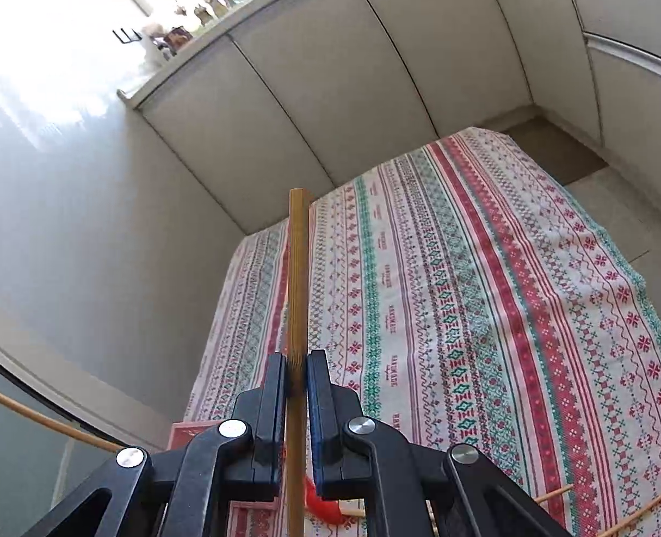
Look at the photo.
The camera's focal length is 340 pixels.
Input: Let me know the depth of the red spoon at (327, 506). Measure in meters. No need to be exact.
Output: 0.25 meters
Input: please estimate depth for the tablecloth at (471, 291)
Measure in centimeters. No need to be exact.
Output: 36 centimeters
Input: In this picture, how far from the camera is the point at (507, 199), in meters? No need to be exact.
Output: 0.42 meters
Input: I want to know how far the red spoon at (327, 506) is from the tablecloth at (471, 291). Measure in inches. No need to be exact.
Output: 11 inches
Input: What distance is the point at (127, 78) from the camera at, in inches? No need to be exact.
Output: 36 inches
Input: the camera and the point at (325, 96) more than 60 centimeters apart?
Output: yes
